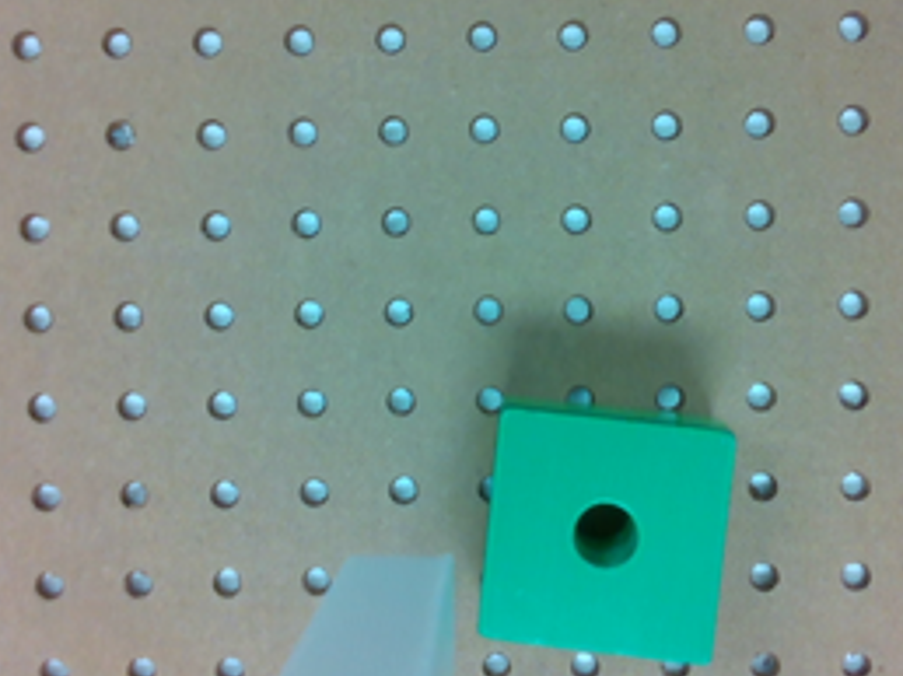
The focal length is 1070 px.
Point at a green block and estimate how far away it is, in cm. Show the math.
Pixel: (610, 502)
Endpoints: (593, 649), (619, 416)
Size in pixels = sqrt((619 - 593)^2 + (649 - 416)^2) = 234 px
Actual size ≈ 6.0 cm
Distance from the camera = focal length * actual size / size in pixels = 1070 * 6.0 / 234 = 27.4 cm
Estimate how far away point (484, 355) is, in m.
0.300
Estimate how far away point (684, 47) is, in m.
0.295
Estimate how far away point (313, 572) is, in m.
0.305
